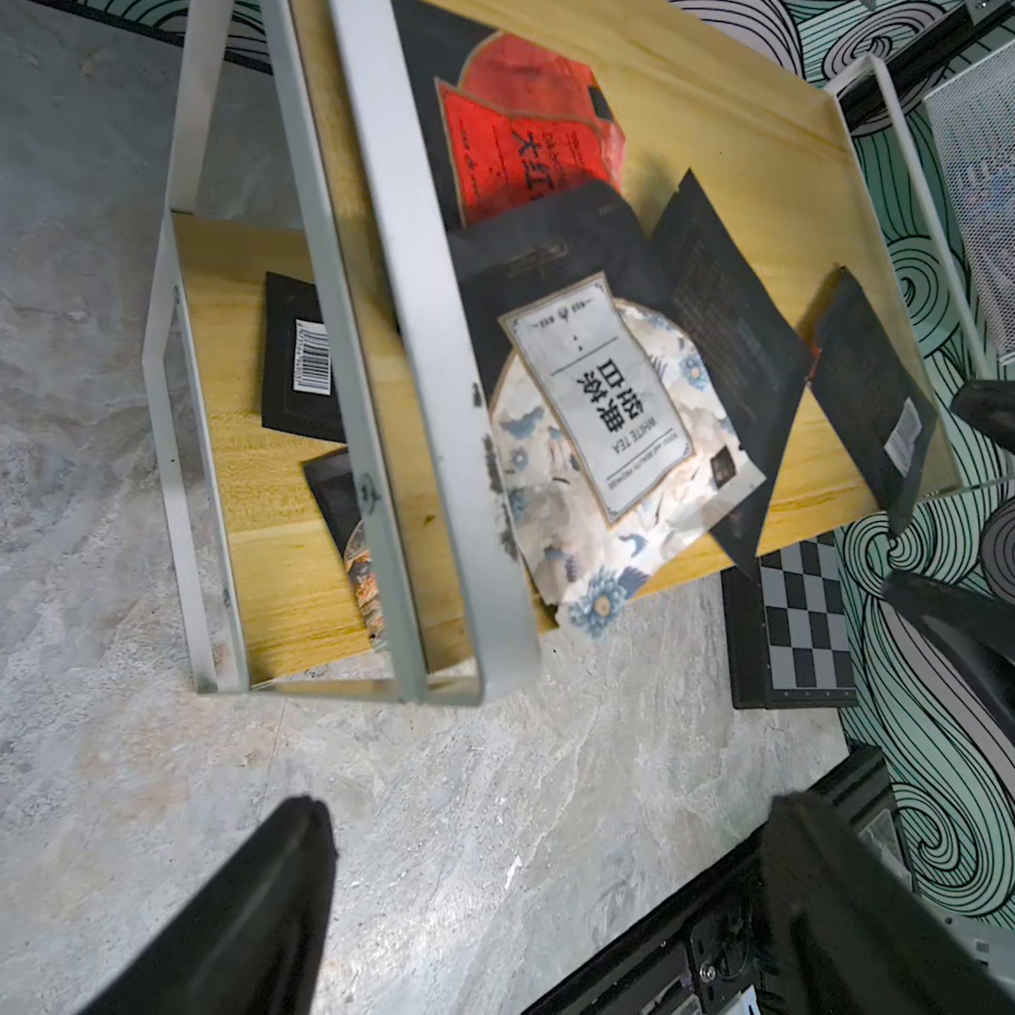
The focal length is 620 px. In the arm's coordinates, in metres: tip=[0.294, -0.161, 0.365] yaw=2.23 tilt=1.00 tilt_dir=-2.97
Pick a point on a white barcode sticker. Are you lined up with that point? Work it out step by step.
White barcode sticker: pixel (907, 427)
Going straight down, the gripper lands at: (197, 758)
Offset right in the picture ~ 0.212 m
Offset up in the picture ~ 0.129 m
Picture right, in the arm's axes = (cos(yaw), sin(yaw)) = (cos(2.23), sin(2.23)) = (-0.612, 0.790)
Picture up, in the arm's axes = (-sin(yaw), cos(yaw)) = (-0.790, -0.612)
Move = offset right * picture right + offset up * picture up = 0.212 * (-0.612, 0.790) + 0.129 * (-0.790, -0.612) = (-0.232, 0.089) m
Target = tip + move = (0.294, -0.161) + (-0.232, 0.089) = (0.062, -0.072) m
Length of the move = sqrt((-0.232)**2 + 0.089**2) = 0.248 m
Lined up (within 0.02 m)? 0.248 >= 0.02, so no
